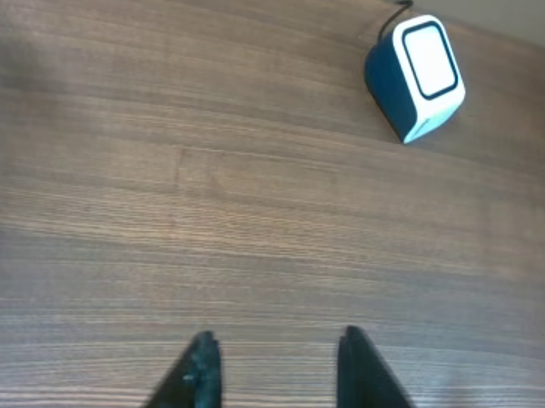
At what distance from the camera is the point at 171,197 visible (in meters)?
0.46

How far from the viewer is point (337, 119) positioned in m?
0.56

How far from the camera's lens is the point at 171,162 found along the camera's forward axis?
1.557ft

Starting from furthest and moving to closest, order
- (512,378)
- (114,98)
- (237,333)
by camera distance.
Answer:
(512,378)
(114,98)
(237,333)

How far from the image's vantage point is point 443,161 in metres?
0.60

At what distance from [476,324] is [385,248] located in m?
0.13

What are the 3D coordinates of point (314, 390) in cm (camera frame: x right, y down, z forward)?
(3.8, 16.8, 44.4)

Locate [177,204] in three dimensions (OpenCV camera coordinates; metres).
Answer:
(-0.089, 0.000, 0.462)

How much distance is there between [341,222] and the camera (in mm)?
516

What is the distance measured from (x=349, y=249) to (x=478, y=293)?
0.537 ft

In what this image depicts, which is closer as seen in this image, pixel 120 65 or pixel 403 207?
pixel 120 65

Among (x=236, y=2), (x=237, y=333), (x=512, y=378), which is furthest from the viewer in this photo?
(x=236, y=2)

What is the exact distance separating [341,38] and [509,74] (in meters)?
0.28

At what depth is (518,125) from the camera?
674mm

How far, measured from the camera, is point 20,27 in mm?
470

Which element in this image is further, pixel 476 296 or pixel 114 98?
pixel 476 296

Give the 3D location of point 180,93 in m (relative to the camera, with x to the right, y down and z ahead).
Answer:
(-0.095, -0.115, 0.504)

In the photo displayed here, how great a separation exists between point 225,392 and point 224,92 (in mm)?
299

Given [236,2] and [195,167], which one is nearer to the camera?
[195,167]

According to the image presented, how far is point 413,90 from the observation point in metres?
0.53

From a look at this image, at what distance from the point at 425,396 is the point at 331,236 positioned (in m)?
0.18

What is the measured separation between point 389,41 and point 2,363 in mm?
471

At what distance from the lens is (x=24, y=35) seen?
469 millimetres
